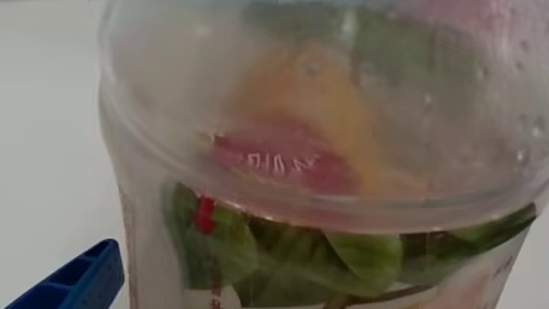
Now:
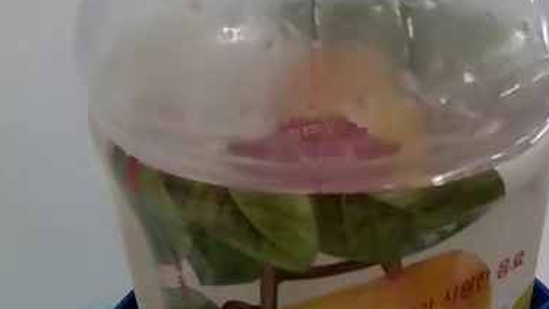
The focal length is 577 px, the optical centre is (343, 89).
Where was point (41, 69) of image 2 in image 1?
out of view
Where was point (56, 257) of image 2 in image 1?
out of view
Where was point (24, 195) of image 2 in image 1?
out of view
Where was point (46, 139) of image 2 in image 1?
out of view
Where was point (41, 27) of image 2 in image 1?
out of view
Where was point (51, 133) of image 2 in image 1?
out of view
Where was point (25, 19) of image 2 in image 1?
out of view
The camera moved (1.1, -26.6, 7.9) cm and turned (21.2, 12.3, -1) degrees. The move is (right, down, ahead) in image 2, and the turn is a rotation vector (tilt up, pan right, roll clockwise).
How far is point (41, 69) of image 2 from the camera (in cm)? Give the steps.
Match in image 1: out of view, so can't triangulate
Estimated depth ≈ 29.9 cm
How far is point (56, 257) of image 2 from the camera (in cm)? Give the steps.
Match in image 1: out of view, so can't triangulate
Estimated depth ≈ 32.8 cm
